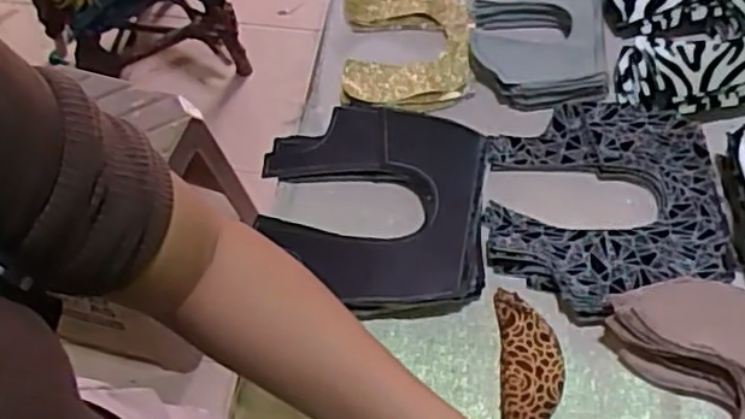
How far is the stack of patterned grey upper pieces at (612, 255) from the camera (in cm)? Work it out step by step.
Opposite edges: (483, 219), (727, 219)
Physical size ≈ 20.1 cm
Apparent size = 727 - 483 = 244 px
Focal length ≈ 770 px
Depth = focal length * physical size / apparent size = 770 * 20.1 / 244 = 63.4 cm
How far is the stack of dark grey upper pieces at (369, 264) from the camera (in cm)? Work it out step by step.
Opposite edges: (254, 225), (481, 225)
Physical size ≈ 18.9 cm
Apparent size = 481 - 254 = 227 px
Depth = focal length * physical size / apparent size = 770 * 18.9 / 227 = 64.1 cm
